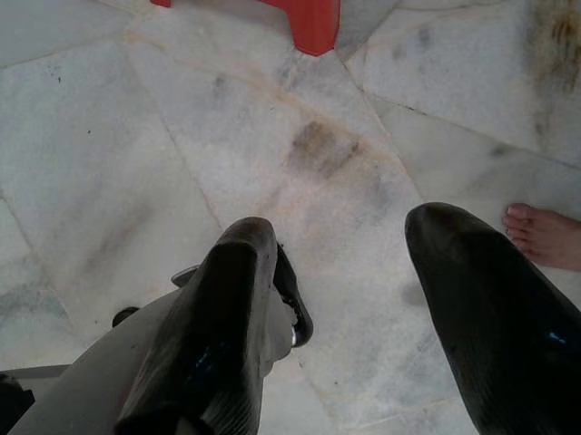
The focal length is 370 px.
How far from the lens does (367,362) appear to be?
62.8cm

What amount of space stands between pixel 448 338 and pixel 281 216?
553 millimetres

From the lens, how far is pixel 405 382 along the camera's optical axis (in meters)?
0.62

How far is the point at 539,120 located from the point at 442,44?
0.673 ft

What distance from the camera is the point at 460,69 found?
60.4cm

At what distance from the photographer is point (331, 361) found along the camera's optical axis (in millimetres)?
632

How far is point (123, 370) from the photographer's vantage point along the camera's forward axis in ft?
0.40

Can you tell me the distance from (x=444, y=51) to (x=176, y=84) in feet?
1.50

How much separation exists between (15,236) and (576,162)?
0.98m

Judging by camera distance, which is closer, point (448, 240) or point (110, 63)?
point (448, 240)

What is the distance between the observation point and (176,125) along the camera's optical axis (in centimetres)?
63.5

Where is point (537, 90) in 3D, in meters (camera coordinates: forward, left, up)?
(0.600, -0.410, 0.203)

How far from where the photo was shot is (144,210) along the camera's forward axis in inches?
25.37

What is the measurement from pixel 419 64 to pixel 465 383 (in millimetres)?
634

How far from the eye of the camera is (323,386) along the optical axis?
63.4cm

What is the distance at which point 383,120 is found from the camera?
618mm

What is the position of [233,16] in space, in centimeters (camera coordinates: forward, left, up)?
(61.9, 9.6, 33.3)

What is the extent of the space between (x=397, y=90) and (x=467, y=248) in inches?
23.69

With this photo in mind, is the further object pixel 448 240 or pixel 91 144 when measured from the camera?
pixel 91 144

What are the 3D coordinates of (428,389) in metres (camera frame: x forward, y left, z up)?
(0.621, -0.238, -0.303)

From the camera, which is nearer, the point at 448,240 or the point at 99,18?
the point at 448,240
